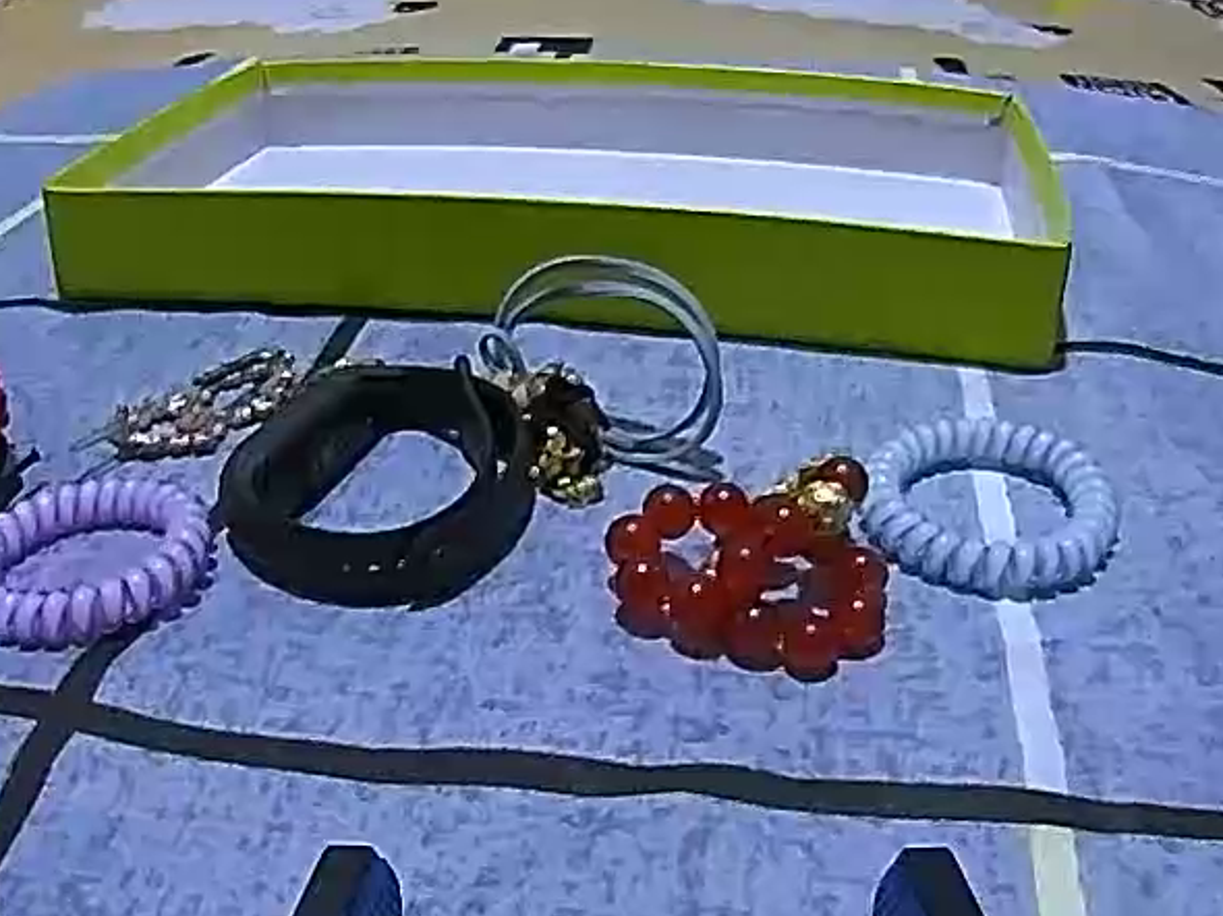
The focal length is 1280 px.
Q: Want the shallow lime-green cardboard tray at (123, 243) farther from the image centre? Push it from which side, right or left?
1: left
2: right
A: 2
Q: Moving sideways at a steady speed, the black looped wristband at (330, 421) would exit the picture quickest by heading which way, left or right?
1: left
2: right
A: 1
